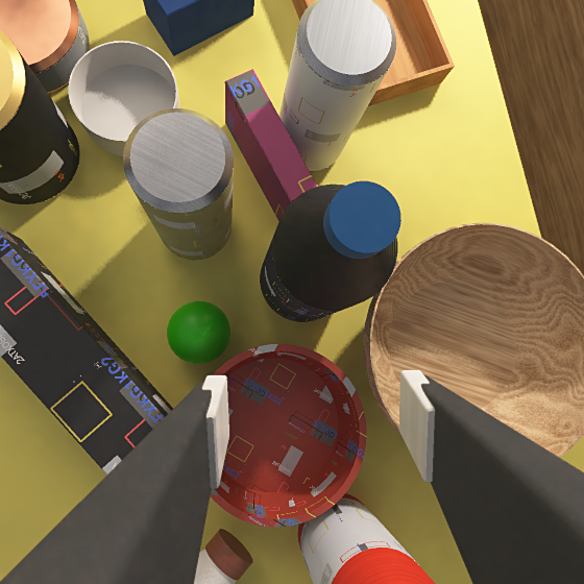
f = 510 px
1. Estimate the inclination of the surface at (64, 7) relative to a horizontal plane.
Roughly 1°.
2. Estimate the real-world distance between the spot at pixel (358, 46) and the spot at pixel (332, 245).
Roughly 11.8 cm.
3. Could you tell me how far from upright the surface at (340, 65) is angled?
Roughly 90°.
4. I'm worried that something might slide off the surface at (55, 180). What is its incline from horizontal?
Roughly 90°.
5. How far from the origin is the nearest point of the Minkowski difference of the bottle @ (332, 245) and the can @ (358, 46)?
Roughly 5.1 cm.
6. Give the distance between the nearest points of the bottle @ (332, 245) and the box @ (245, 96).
Roughly 1.1 cm.
